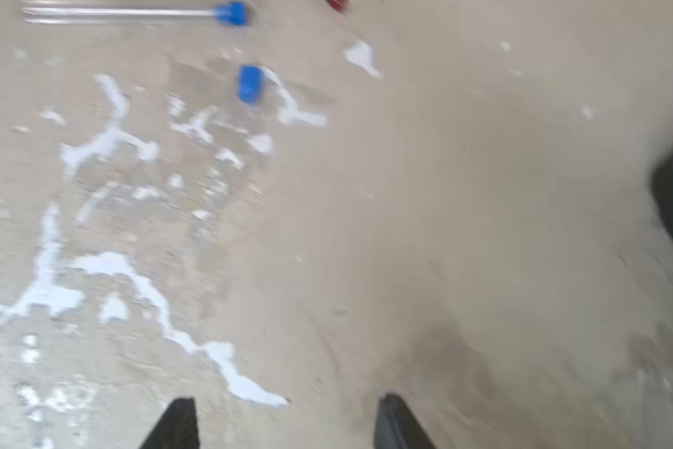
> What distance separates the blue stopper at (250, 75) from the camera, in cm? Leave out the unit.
30
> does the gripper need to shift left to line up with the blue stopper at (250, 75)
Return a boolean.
true
